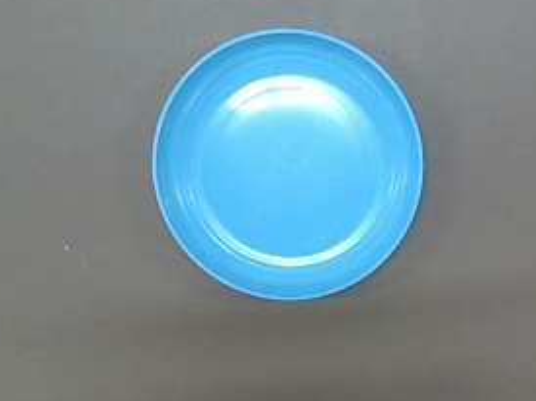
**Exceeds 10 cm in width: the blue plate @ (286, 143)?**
Yes

